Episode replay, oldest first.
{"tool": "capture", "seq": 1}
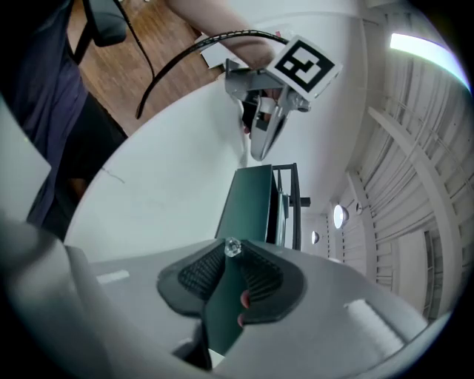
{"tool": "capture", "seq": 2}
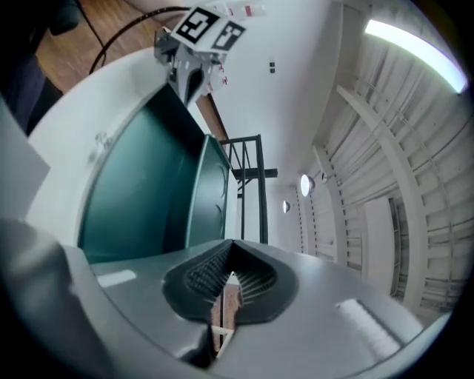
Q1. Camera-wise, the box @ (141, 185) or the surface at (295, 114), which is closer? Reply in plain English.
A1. The box @ (141, 185) is nearer.

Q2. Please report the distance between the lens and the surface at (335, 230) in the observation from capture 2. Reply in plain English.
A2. It's about 159.9 cm away.

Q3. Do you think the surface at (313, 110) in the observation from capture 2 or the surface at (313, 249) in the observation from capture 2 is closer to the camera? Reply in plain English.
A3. The closer one is the surface at (313, 110) in the observation from capture 2.

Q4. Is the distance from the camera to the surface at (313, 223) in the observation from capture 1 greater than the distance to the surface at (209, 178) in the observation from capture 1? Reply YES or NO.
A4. YES.

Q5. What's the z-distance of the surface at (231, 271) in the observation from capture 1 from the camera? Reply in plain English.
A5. It's about 10.2 cm away.

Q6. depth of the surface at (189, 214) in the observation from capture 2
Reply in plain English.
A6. 13.9 cm from the camera.

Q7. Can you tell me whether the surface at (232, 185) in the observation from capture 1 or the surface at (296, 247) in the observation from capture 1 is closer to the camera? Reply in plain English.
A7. The closer one is the surface at (232, 185) in the observation from capture 1.

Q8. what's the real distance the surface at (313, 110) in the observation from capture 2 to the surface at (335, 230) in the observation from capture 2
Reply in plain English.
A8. Straight line: 220.3 cm.

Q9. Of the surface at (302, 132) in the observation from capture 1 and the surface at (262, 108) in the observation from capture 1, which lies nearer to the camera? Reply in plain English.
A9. Going with the surface at (262, 108) in the observation from capture 1.

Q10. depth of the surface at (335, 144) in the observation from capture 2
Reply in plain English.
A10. Maybe 161.7 cm.

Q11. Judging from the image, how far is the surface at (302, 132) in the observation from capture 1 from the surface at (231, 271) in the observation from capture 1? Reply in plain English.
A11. approx 216.6 cm

